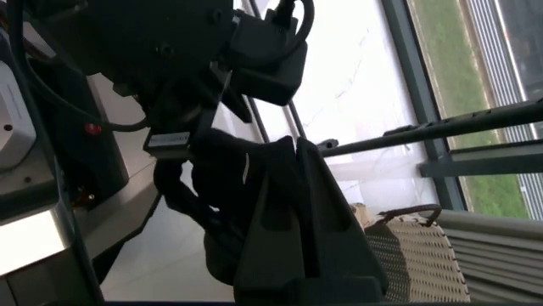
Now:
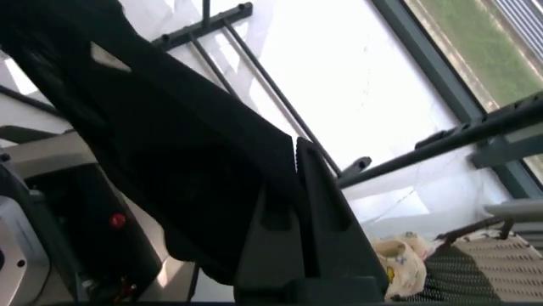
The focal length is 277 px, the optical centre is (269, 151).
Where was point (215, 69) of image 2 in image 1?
hidden
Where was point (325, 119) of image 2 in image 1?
[308, 95]
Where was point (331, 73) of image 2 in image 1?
[325, 55]
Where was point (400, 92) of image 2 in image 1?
[379, 91]
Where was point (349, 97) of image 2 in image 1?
[335, 82]
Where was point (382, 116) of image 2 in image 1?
[358, 108]
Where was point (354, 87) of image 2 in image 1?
[342, 75]
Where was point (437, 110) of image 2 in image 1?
[406, 115]
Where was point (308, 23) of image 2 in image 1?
[317, 0]
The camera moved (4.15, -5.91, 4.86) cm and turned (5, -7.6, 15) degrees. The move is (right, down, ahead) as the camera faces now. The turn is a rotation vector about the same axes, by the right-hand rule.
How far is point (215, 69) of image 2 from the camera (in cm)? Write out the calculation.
Match in image 1: hidden, so can't triangulate
Estimated depth: about 104.6 cm
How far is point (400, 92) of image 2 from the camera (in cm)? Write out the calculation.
Match in image 1: (379, 91)
Lens distortion: small
Without the rotation = (379, 91) rotated by (-5, 7.6, -15) degrees = (404, 81)
Disparity in y = 81 - 92 = -11 px
Pixels from centre = 81 - 151 = -70 px
Depth = (focal length * move down - pixels from centre * move ahead) / disparity = (277 * (-5.91) - (-70) * 4.86) / (-11) = (-1637.07 - (-340.2)) / (-11) = -1296.87 / (-11) = 117.9 cm
